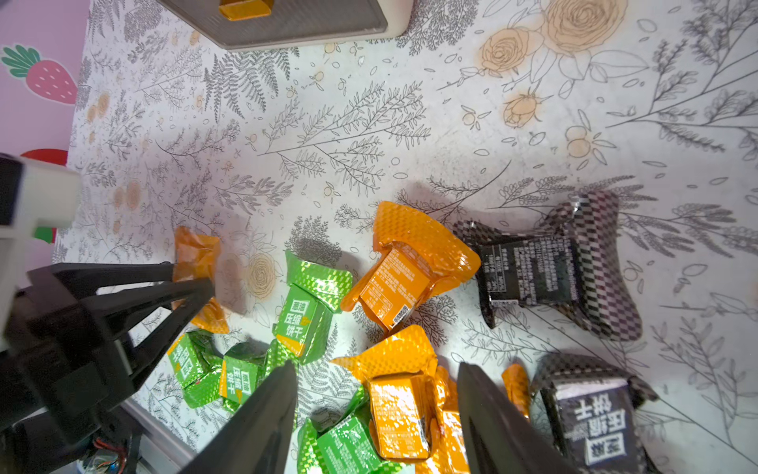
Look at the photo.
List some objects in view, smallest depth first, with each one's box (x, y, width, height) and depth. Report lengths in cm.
1. black snack packet: [530, 354, 128, 120], 12.2 cm
2. black snack packet: [453, 190, 189, 151], 13.1 cm
3. black snack packet: [477, 236, 101, 70], 13.8 cm
4. green snack packet: [297, 386, 108, 88], 18.1 cm
5. green snack packet: [285, 251, 68, 62], 19.4 cm
6. green snack packet: [273, 285, 59, 80], 19.8 cm
7. beige tray: [158, 0, 255, 51], 21.3 cm
8. green snack packet: [220, 342, 45, 62], 22.4 cm
9. green snack packet: [183, 352, 40, 57], 25.9 cm

